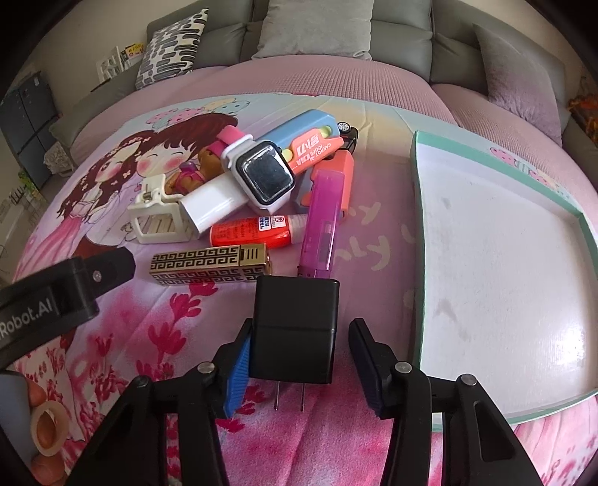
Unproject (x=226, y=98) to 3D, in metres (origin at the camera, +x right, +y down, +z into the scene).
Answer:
(-0.141, -0.304, 0.323)

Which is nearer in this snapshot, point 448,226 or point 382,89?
point 448,226

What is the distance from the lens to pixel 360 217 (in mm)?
167

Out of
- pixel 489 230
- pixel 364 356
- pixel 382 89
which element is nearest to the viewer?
pixel 364 356

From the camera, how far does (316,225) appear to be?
0.458 ft

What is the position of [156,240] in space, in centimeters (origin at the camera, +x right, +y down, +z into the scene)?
(-11.9, -1.9, 16.0)

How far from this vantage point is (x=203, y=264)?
0.13 metres

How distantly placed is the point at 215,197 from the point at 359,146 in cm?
15.8

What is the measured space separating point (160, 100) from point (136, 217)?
67.0 centimetres

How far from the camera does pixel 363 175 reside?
19.0cm

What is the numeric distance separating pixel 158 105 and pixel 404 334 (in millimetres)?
779

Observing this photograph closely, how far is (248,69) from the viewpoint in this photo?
0.46 metres

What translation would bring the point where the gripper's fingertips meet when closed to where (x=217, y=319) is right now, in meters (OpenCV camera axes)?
(-0.054, -0.003, 0.003)

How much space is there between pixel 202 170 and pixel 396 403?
0.666 ft

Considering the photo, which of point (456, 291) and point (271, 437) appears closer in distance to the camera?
point (271, 437)

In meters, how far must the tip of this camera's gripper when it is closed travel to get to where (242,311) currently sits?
0.04

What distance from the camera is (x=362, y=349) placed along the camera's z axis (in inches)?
3.72

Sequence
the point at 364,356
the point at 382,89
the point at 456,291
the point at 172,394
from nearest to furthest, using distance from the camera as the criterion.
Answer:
the point at 172,394
the point at 364,356
the point at 456,291
the point at 382,89

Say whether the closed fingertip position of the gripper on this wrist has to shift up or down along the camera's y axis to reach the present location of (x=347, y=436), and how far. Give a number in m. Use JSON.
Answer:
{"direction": "down", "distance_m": 0.054}

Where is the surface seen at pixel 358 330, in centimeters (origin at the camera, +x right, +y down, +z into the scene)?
(2.7, 3.2, 10.5)

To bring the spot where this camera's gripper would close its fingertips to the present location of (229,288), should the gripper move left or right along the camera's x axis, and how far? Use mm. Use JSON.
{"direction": "left", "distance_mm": 48}

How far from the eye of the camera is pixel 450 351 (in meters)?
0.11

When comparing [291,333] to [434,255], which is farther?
[434,255]

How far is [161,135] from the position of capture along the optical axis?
0.836 feet

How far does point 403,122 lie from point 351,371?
0.30 metres

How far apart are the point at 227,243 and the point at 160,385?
0.10 meters

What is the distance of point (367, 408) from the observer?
102 millimetres
